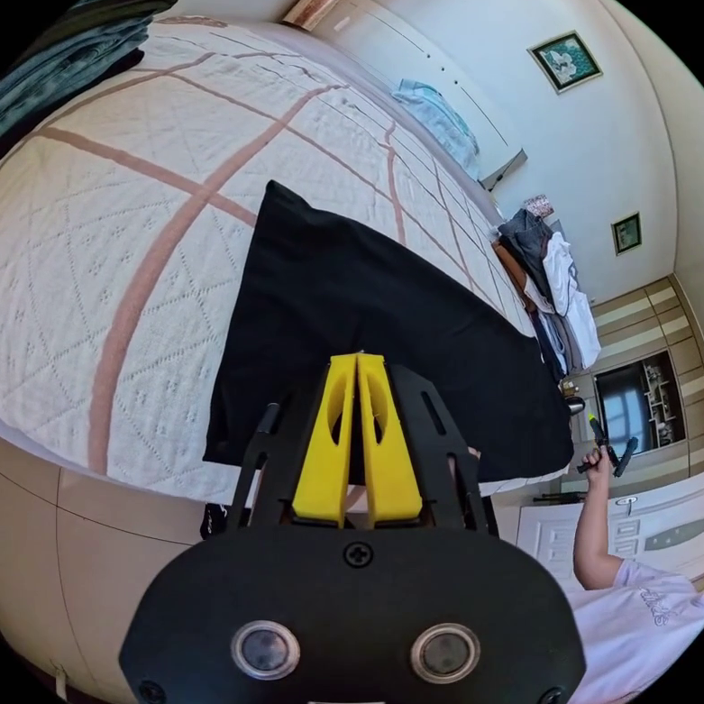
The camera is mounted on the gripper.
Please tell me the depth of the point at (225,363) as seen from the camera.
around 138 mm
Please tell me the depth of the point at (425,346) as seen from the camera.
around 263 mm
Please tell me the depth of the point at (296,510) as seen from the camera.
around 59 mm
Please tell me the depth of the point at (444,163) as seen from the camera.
around 957 mm
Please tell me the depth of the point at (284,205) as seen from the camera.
around 174 mm
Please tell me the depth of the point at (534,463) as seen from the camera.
around 465 mm
